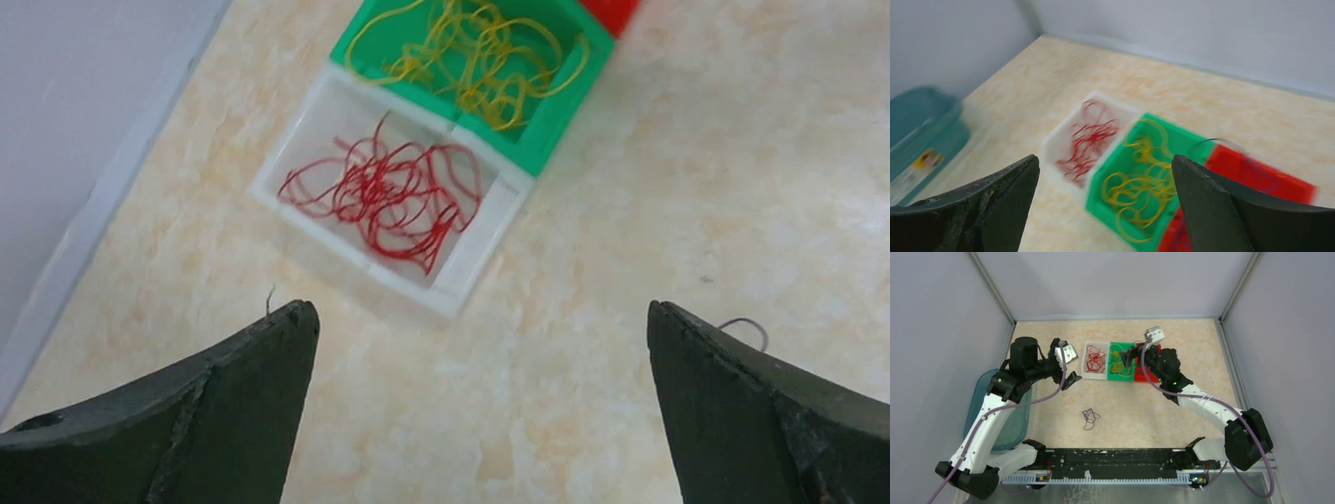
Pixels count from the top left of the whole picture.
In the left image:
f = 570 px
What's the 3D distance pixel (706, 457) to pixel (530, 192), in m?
0.352
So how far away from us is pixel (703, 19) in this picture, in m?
0.426
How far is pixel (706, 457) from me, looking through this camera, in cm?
10.7
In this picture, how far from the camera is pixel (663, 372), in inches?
5.3
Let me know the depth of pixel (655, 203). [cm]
41.3
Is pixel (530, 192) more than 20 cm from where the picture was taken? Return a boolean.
True
